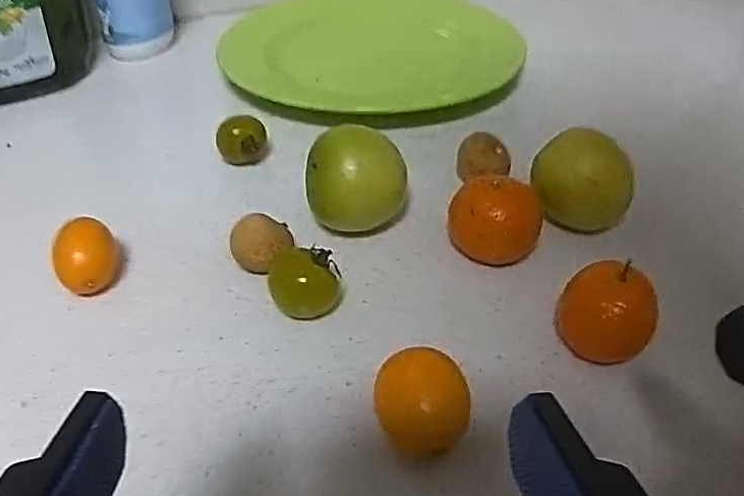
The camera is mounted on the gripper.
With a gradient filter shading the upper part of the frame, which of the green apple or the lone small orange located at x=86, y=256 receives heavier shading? The green apple
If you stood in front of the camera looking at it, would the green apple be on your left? Yes
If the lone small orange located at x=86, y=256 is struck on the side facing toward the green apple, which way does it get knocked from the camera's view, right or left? Left
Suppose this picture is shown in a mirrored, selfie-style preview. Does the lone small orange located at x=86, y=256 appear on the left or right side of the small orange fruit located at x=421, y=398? Right
